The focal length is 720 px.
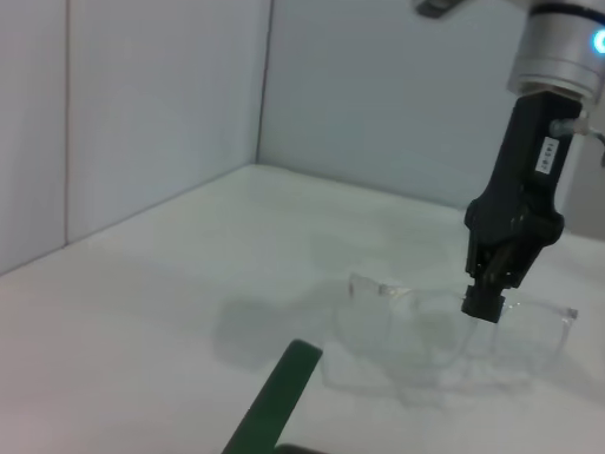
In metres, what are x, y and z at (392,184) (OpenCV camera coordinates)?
(0.113, -0.054, 0.905)

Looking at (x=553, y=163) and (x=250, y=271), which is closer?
(x=553, y=163)

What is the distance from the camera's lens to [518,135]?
0.460 metres

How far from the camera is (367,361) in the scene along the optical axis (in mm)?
500

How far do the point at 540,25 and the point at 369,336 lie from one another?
24.5cm

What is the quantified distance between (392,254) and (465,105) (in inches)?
9.56

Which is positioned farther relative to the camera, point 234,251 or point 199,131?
point 199,131

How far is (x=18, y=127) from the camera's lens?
1.716 ft

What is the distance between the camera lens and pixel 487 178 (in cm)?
86.4

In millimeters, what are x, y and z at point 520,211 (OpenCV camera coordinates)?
(137, -10, 451)

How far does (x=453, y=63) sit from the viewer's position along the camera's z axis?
0.836 m

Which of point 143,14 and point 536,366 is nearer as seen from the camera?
point 536,366

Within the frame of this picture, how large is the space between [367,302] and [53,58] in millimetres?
306

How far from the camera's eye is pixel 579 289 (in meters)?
0.681

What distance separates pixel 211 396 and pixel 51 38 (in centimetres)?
28.9

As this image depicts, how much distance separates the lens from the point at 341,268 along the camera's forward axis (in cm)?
65.6

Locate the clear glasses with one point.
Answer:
(456, 340)

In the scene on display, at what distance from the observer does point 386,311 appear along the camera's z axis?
1.900ft
